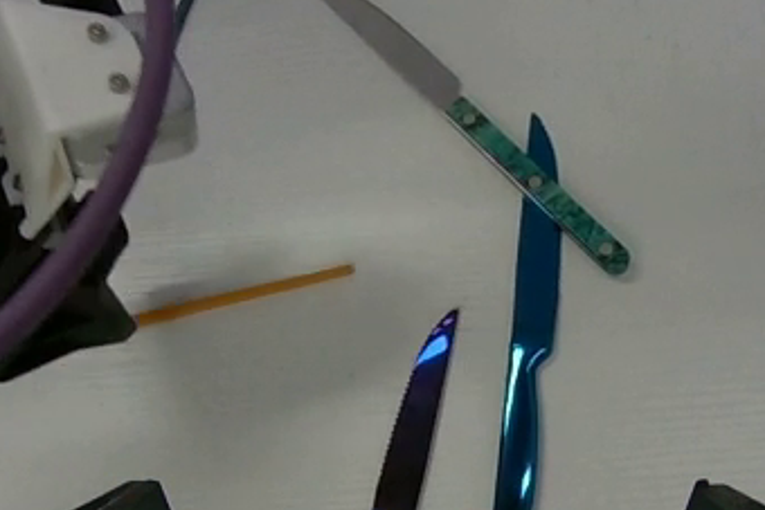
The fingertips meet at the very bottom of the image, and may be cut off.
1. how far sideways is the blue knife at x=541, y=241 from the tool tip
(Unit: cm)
5.4cm right
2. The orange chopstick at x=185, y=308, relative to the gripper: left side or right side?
left
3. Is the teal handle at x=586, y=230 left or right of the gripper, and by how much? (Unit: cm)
7.2cm right
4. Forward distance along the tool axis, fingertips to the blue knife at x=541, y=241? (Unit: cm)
23.1cm
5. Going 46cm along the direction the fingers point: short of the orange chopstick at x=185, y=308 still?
nope
